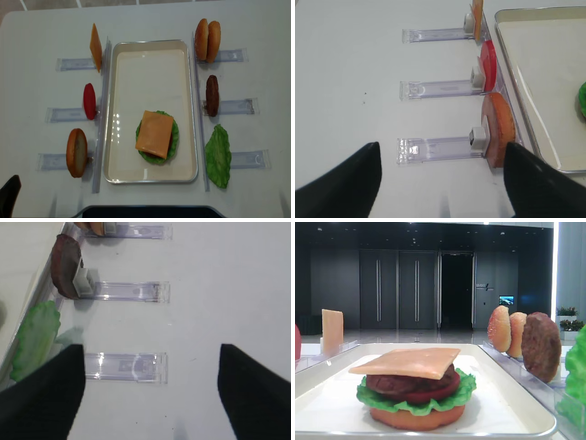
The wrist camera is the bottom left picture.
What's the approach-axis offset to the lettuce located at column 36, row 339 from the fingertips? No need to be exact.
14 cm
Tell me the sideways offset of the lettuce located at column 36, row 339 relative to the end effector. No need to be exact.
left: 12 cm
